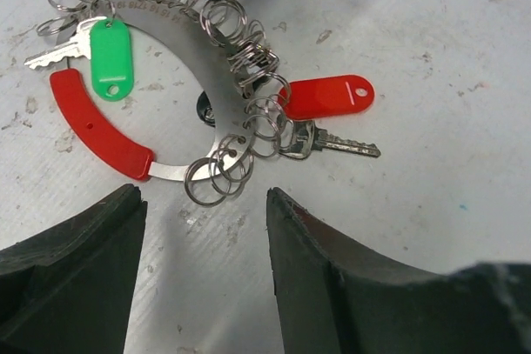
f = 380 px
With the red key at (x=332, y=96) as the reference, is the green key at (x=110, y=60) to its left or right in the image?
=> left
Would a finger opening of 1cm be too small for the green key at (x=110, y=60)?
=> yep
